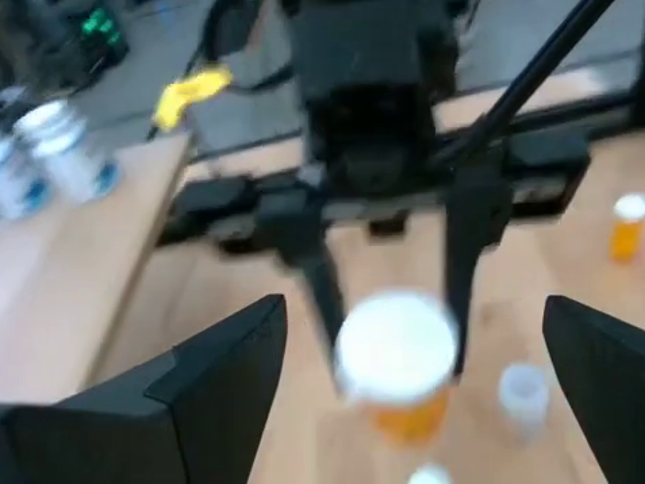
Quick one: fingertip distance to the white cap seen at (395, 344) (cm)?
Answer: 5.0
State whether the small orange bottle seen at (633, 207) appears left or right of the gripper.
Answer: right
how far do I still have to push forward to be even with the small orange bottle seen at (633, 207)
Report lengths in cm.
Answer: 26.5
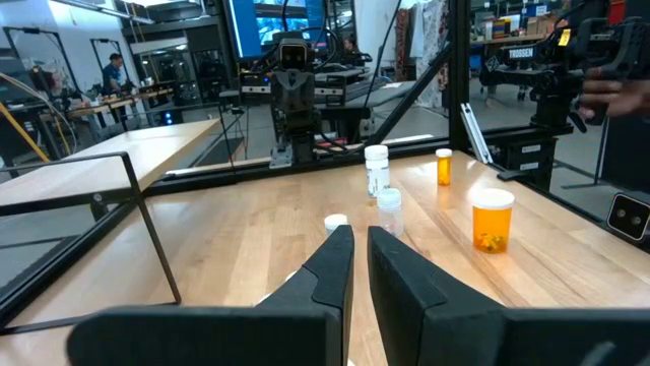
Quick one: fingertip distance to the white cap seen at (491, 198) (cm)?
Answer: 31.9
